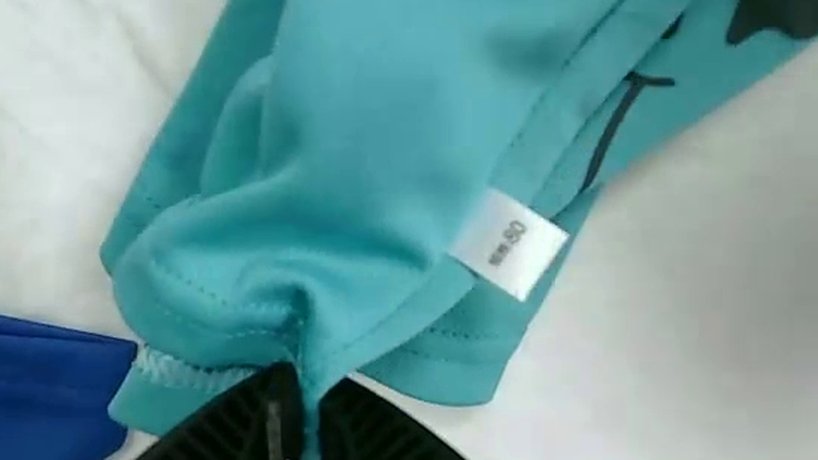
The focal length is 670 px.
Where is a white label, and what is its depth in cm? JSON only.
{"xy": [527, 245], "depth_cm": 13.3}
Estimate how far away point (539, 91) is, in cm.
13.6
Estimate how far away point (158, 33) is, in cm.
15.0
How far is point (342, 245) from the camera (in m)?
0.137
